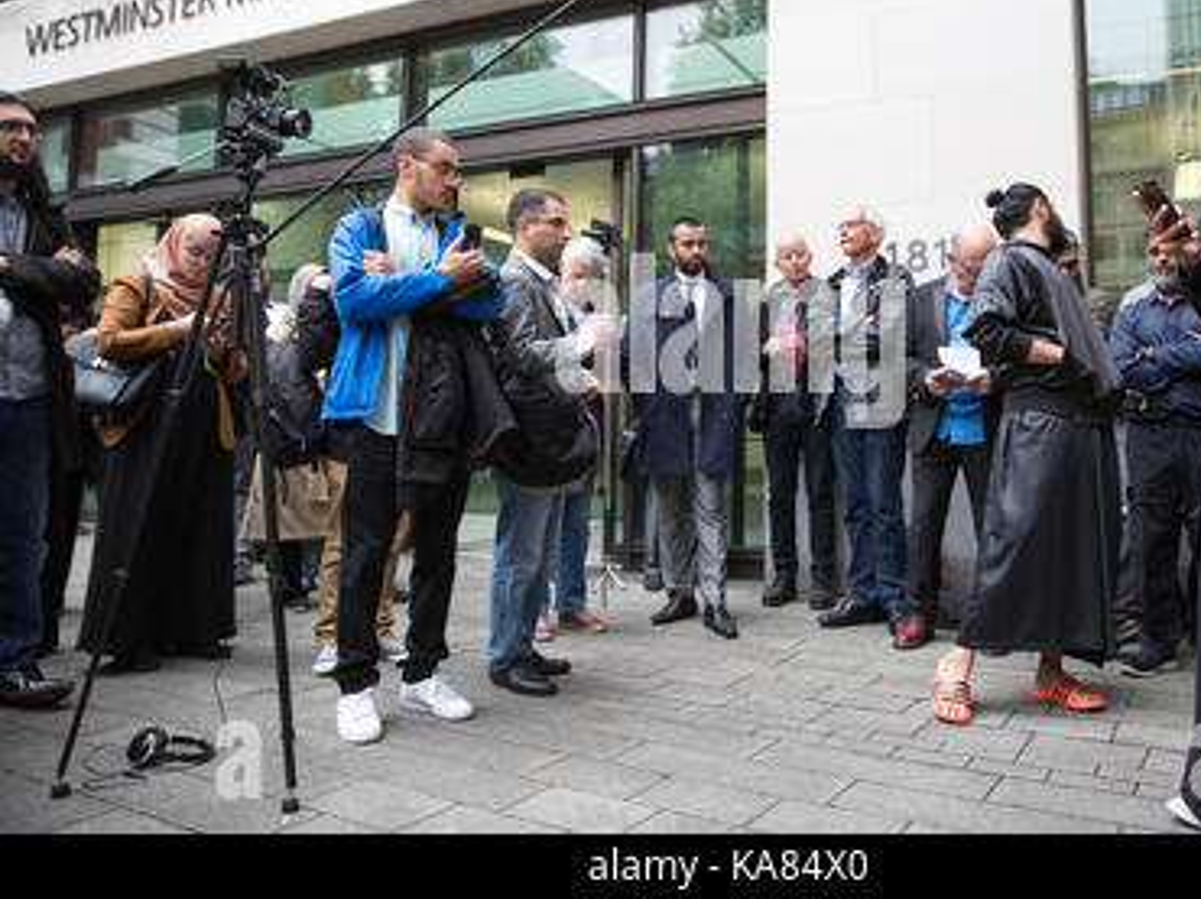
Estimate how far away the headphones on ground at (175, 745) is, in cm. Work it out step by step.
Endpoints: (125, 753), (214, 746)
Real size ≈ 28.1 cm
Size in pixels = sqrt((214 - 125)^2 + (753 - 746)^2) = 89 px
Focal length ≈ 880 px
Distance = focal length * real size / size in pixels = 880 * 28.1 / 89 = 277.8 cm
